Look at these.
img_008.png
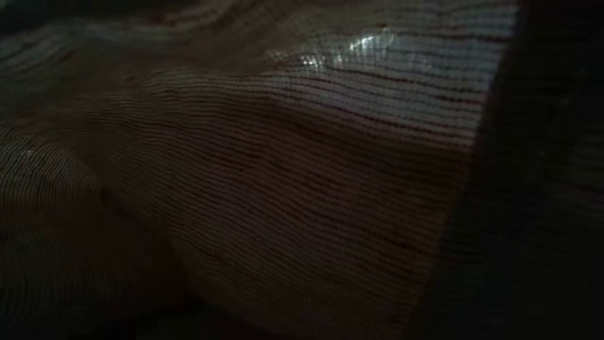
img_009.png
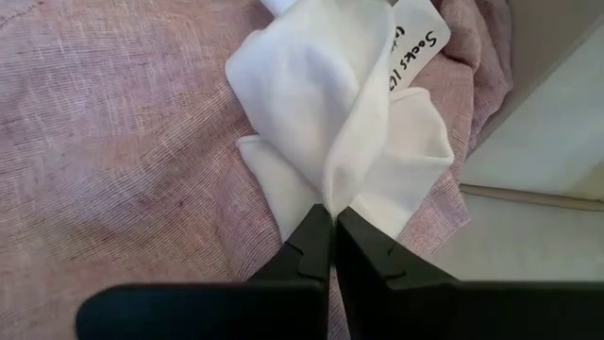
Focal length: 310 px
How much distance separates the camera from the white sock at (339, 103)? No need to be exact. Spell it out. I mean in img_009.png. twelve centimetres
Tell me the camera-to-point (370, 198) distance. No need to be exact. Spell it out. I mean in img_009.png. twelve centimetres
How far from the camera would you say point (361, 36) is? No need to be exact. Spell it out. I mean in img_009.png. thirteen centimetres
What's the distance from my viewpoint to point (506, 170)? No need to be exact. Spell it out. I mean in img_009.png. twenty-three centimetres
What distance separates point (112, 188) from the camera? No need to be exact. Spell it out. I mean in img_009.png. eleven centimetres
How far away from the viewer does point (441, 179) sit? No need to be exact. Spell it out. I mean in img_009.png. thirteen centimetres
